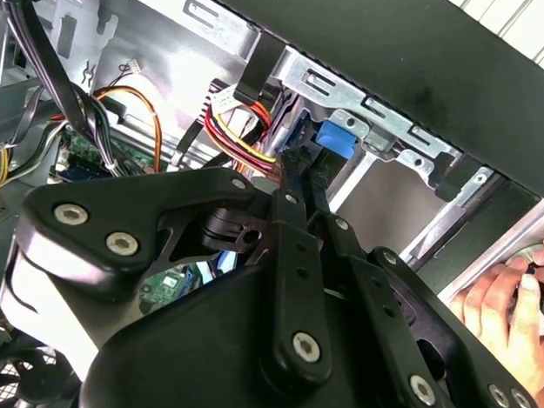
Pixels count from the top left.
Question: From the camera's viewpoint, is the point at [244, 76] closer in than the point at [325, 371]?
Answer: no

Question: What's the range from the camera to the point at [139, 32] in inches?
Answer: roughly 10.6 inches

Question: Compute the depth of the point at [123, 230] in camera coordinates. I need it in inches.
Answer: roughly 2.9 inches

